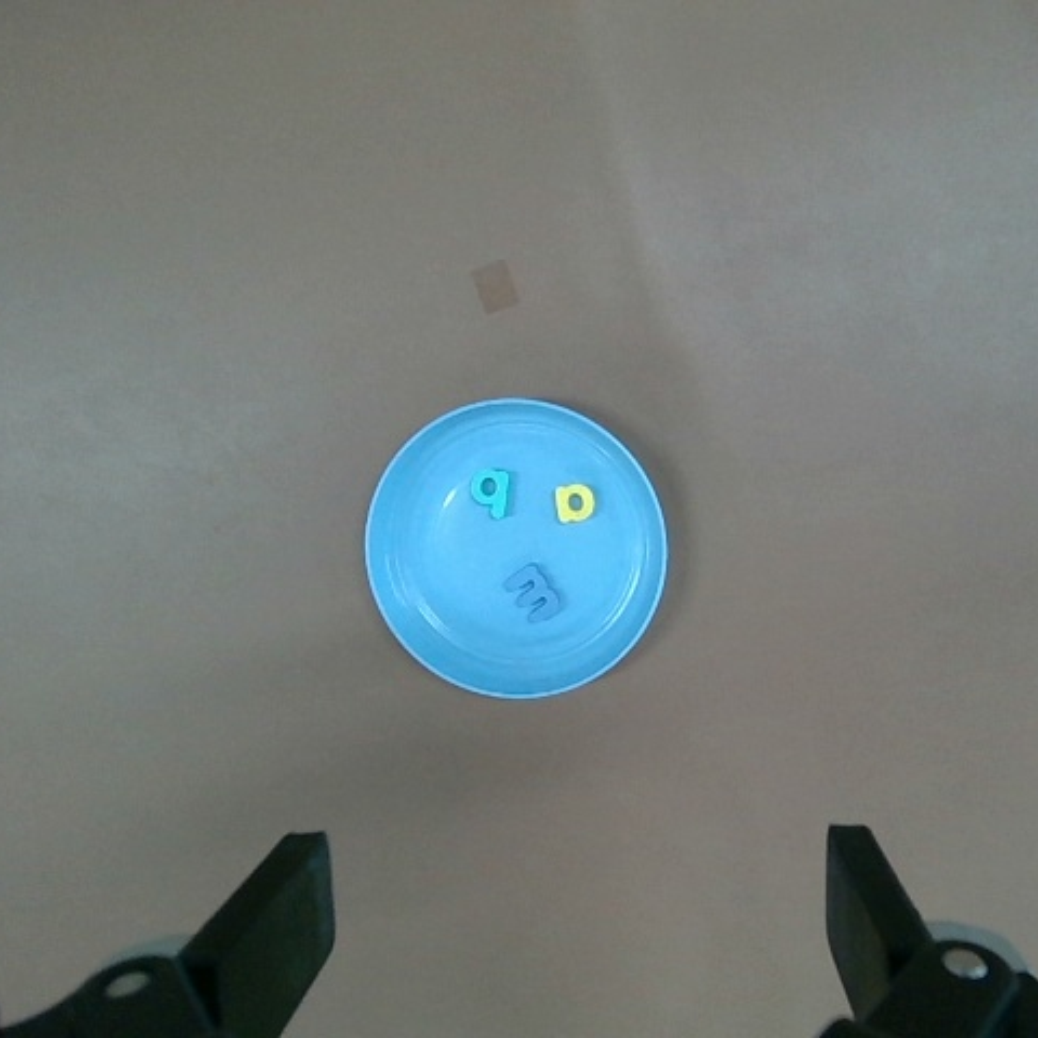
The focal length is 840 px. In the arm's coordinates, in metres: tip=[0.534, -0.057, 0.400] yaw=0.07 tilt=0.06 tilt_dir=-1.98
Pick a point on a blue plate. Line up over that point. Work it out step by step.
Blue plate: pixel (515, 535)
Spot straight below the gripper: (636, 538)
Offset right in the picture: about -0.082 m
Offset up in the picture: about 0.004 m
Picture right, in the arm's axes = (cos(yaw), sin(yaw)) = (cos(0.07), sin(0.07)) = (0.998, 0.070)
Picture up, in the arm's axes = (-sin(yaw), cos(yaw)) = (-0.070, 0.998)
Move = offset right * picture right + offset up * picture up = -0.082 * (0.998, 0.070) + 0.004 * (-0.070, 0.998) = (-0.082, -0.002) m
Target = tip + move = (0.534, -0.057) + (-0.082, -0.002) = (0.452, -0.059) m
Distance to move = sqrt((-0.082)^2 + (-0.002)^2) = 0.082 m
Already lined up (within 0.02 m)? 0.082 >= 0.02, so no
